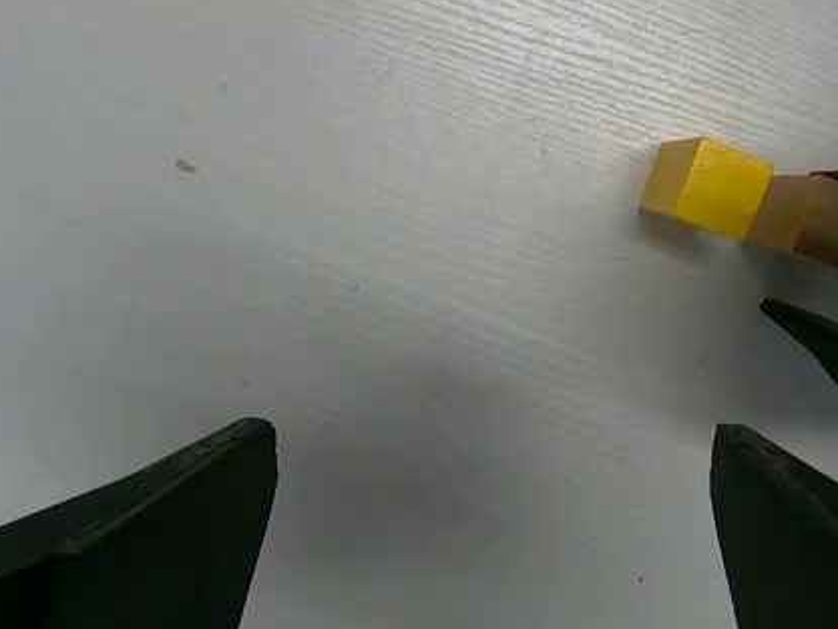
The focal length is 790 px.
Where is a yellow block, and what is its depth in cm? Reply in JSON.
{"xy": [708, 183], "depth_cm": 23.5}
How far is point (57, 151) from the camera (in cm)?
27.0
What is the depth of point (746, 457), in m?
0.125
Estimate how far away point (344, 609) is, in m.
0.312
